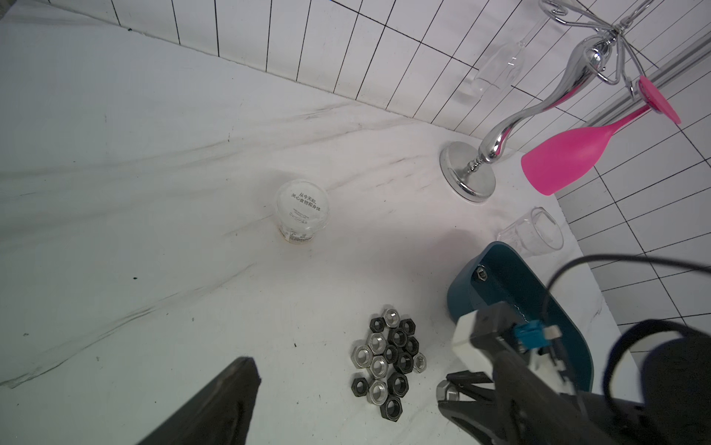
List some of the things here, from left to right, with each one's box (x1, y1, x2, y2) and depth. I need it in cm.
clear plastic cup: [275, 179, 329, 244], 30.7 cm
black hex nut: [351, 377, 369, 397], 30.2 cm
black hex nut: [370, 317, 386, 333], 34.6 cm
black hex nut: [380, 395, 402, 422], 30.7 cm
black hex nut: [382, 344, 399, 364], 33.6 cm
black hex nut: [387, 372, 409, 398], 32.4 cm
black hex nut: [388, 328, 407, 348], 35.0 cm
black hex nut: [393, 352, 414, 375], 33.6 cm
black hex nut: [399, 319, 415, 336], 36.8 cm
black hex nut: [404, 336, 419, 356], 35.2 cm
blue plastic bin: [447, 241, 593, 391], 45.0 cm
clear drinking glass: [464, 16, 548, 100], 50.1 cm
clear plastic cup: [497, 207, 564, 258], 46.4 cm

